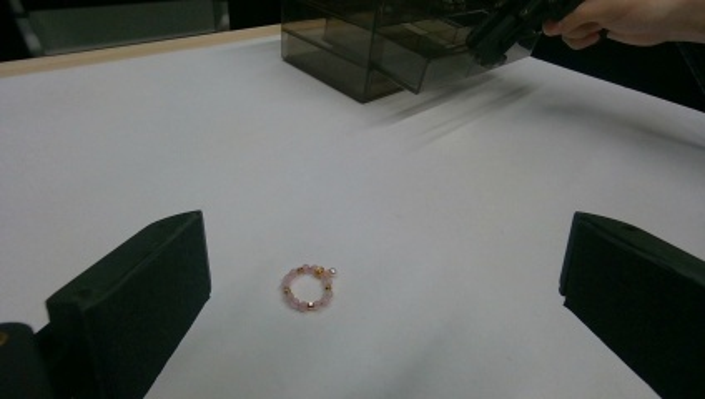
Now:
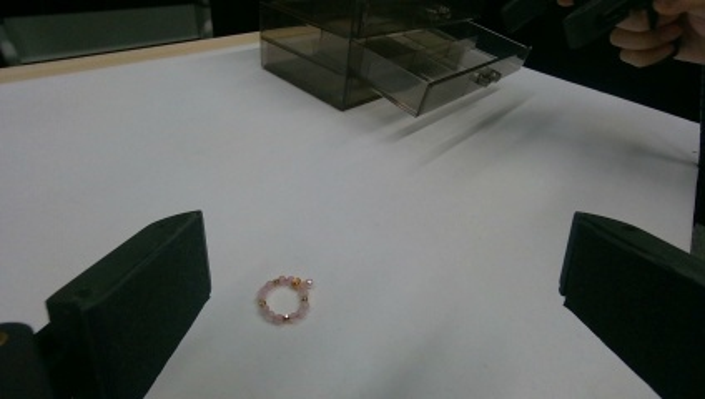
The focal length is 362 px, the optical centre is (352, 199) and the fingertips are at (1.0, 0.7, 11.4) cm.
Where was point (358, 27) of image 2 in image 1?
[379, 18]
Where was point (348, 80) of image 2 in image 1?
[369, 73]
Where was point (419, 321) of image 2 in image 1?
[437, 313]
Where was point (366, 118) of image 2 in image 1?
[387, 111]
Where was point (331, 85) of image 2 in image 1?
[352, 78]
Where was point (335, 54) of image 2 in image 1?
[356, 46]
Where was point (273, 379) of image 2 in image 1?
[298, 365]
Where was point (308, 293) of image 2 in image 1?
[332, 281]
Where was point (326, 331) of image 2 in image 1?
[349, 319]
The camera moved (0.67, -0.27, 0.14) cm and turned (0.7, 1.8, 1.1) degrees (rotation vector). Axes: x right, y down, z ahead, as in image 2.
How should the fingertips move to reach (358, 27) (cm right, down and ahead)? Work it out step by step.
Same point in image 1: (379, 18)
Lens distortion: small
With the camera's turn undone = (379, 18) rotated by (-0.7, -1.8, -1.1) degrees = (364, 23)
Shift in x = 364 - 358 = 6 px, too small to triangulate
Estimated depth ≈ 31.3 cm
Right of the camera = (x - centre x) × depth / focal length = (358 - 352) × 31.3 / 362 = 0.5 cm
Down from the camera = (y - centre y) × depth / focal length = (27 - 199) × 31.3 / 362 = -14.9 cm
From the fingertips = (right, down, depth) - fingertips = (0.5, -14.9, 31.3) - (1.0, 0.7, 11.4) = (-0.5, -15.6, 19.9) cm
Between the fingers? no
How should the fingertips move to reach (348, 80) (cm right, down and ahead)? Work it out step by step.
Same point in image 1: (369, 73)
Lens distortion: small
With the camera's turn undone = (369, 73) rotated by (-0.7, -1.8, -1.1) degrees = (355, 78)
Shift in x = 355 - 348 = 7 px, too small to triangulate
Estimated depth ≈ 33.9 cm
Right of the camera = (x - centre x) × depth / focal length = (348 - 352) × 33.9 / 362 = -0.4 cm
Down from the camera = (y - centre y) × depth / focal length = (80 - 199) × 33.9 / 362 = -11.1 cm
From the fingertips = (right, down, depth) - fingertips = (-0.4, -11.1, 33.9) - (1.0, 0.7, 11.4) = (-1.4, -11.8, 22.5) cm
Between the fingers? no
